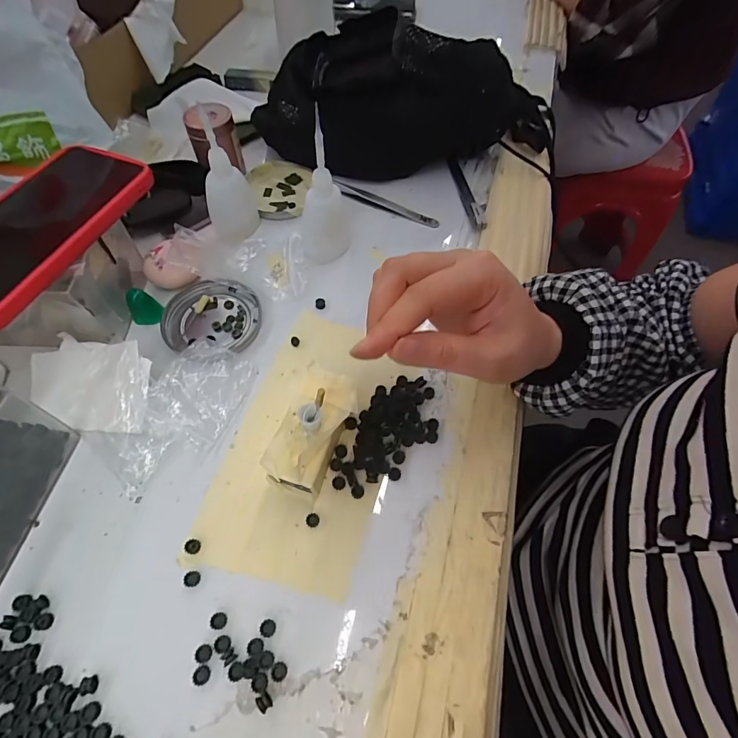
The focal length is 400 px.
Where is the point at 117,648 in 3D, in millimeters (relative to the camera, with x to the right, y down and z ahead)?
(-144, 159, 224)

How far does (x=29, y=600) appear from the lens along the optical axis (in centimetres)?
23.1

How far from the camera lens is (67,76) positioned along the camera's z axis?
35.9cm

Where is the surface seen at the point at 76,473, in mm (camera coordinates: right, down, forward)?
(-203, 72, 271)

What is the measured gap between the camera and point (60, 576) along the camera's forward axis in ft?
0.784

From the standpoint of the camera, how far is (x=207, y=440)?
0.280 meters

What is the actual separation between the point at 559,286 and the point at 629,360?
93 millimetres

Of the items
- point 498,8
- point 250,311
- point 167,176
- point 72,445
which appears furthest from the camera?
point 498,8

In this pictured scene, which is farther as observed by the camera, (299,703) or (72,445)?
(72,445)

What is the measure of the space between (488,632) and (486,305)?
0.188 metres

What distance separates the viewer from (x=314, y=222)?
0.334m

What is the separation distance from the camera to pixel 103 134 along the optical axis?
1.267ft

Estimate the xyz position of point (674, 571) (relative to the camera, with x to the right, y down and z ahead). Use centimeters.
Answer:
(14.8, 9.8, 19.7)

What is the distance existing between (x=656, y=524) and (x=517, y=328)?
127 mm

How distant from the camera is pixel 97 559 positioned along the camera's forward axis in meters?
0.246

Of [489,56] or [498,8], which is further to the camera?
[498,8]

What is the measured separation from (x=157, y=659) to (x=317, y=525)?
11.2 centimetres

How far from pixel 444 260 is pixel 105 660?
0.290m

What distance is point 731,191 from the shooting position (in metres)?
1.422

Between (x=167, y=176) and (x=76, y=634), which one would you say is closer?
(x=76, y=634)

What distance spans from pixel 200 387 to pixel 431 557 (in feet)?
0.650

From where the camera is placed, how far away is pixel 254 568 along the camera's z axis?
0.246 metres

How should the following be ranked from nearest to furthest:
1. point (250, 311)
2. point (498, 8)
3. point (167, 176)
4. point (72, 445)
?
point (72, 445) < point (250, 311) < point (167, 176) < point (498, 8)
